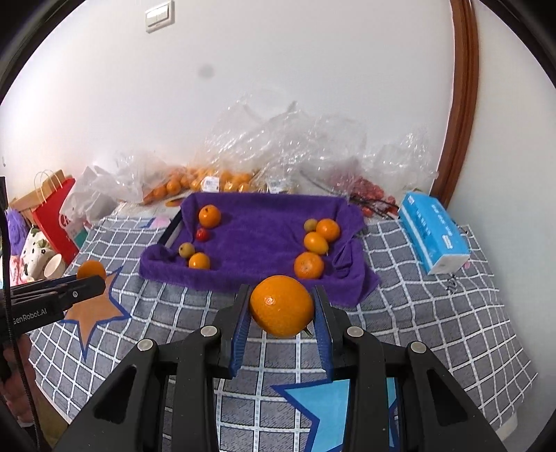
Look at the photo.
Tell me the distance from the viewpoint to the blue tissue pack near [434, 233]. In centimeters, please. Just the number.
28.6
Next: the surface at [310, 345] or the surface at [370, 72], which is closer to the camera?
surface at [310, 345]
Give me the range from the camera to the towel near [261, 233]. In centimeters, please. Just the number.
37.9
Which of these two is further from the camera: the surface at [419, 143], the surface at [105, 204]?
surface at [105, 204]
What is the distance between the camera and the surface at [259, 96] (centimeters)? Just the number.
43.3
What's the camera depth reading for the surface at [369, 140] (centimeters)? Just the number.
48.2
